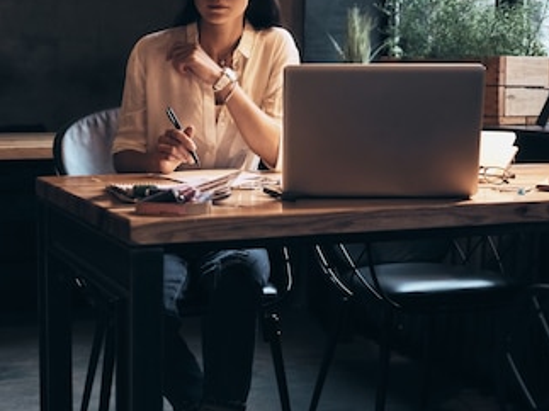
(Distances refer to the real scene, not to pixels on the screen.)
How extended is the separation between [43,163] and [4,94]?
95.8 inches

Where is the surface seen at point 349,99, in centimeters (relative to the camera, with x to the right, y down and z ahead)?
(14, -20, 194)

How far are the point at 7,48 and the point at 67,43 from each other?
0.36m

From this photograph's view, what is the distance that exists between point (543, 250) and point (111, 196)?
154 cm

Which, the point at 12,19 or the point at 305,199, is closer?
the point at 305,199

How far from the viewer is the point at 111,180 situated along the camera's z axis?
2394 millimetres

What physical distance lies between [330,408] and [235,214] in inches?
60.9

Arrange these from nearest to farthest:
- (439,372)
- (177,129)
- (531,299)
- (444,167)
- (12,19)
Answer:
(531,299) < (444,167) < (177,129) < (439,372) < (12,19)

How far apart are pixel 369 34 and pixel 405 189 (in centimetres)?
303

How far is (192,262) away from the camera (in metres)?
2.56

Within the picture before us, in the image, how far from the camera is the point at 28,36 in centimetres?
642

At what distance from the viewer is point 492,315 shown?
3.41 m

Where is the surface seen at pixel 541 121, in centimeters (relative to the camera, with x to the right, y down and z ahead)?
(87, -27, 345)

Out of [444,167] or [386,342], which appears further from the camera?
[386,342]

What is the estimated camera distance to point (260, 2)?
287 cm

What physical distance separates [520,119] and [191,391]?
1772 mm

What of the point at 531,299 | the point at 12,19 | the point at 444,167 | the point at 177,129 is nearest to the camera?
the point at 531,299

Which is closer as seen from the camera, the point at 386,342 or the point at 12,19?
the point at 386,342

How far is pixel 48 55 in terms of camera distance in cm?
646

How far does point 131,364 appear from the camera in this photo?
1.79 meters

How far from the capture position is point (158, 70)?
2.78 meters

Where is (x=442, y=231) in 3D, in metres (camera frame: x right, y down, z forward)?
(0.32, 0.05, 2.00)

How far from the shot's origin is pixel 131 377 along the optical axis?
5.88 ft
